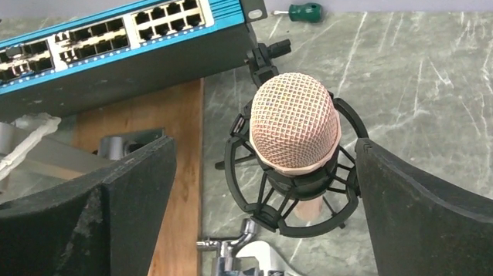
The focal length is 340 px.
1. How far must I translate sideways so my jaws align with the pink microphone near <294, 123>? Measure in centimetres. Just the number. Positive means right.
1.4
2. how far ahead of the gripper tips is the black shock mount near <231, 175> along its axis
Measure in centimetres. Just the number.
2.2
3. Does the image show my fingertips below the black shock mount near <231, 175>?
no
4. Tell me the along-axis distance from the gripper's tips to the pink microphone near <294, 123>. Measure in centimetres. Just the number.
1.1
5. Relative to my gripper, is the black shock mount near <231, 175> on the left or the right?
left
